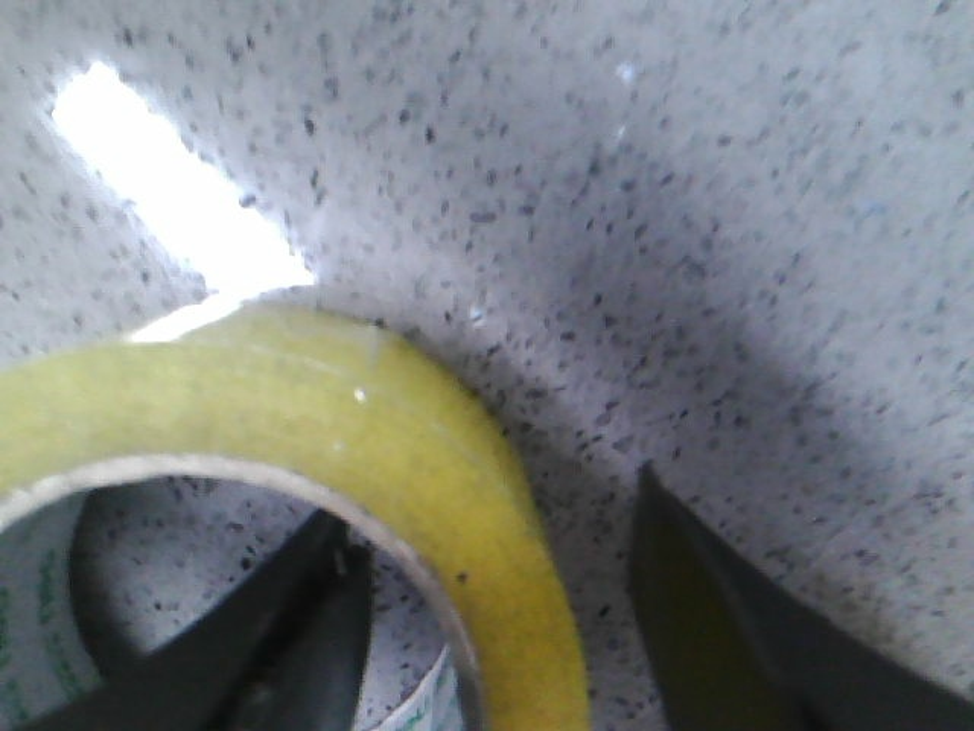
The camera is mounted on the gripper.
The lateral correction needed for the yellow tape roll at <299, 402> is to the left.
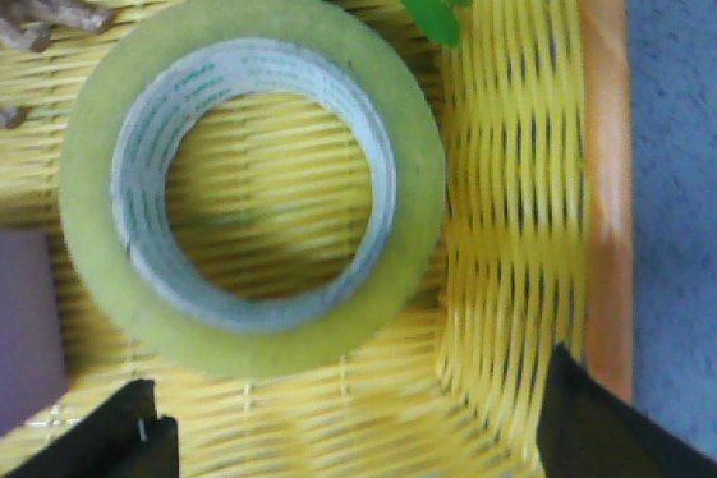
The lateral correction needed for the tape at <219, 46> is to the left.
